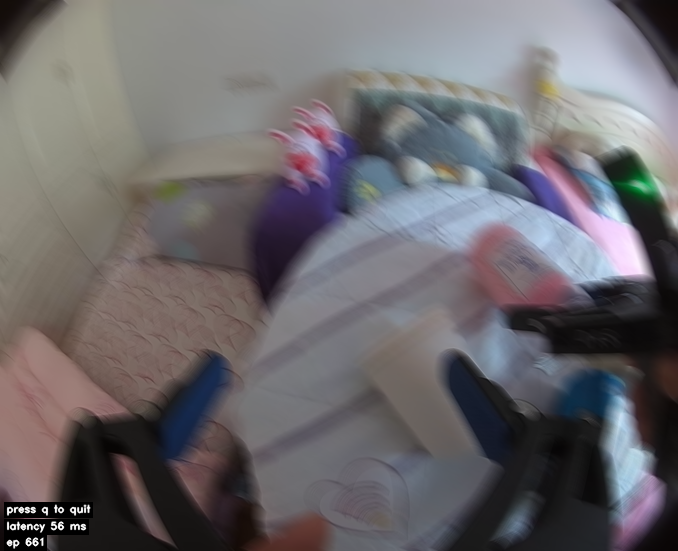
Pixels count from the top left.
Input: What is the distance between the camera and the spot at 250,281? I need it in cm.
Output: 79.0 centimetres.
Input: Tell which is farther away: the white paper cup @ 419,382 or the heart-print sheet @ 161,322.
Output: The heart-print sheet.
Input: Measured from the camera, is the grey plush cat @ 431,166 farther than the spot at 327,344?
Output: Yes.
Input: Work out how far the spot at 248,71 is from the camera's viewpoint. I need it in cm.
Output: 87.7 centimetres.
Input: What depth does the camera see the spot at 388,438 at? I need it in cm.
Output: 16.1 centimetres.
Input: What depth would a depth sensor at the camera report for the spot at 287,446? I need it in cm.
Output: 16.1 centimetres.
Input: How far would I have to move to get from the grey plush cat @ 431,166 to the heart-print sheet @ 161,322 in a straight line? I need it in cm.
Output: 100.4 centimetres.
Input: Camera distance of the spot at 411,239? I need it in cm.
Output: 28.4 centimetres.
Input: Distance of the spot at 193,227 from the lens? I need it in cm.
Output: 82.0 centimetres.
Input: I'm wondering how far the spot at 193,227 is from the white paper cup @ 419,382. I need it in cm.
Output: 90.5 centimetres.
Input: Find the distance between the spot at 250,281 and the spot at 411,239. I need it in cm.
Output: 61.5 centimetres.
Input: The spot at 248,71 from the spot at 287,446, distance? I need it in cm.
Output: 134.7 centimetres.
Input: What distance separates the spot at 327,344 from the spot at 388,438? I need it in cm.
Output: 9.2 centimetres.
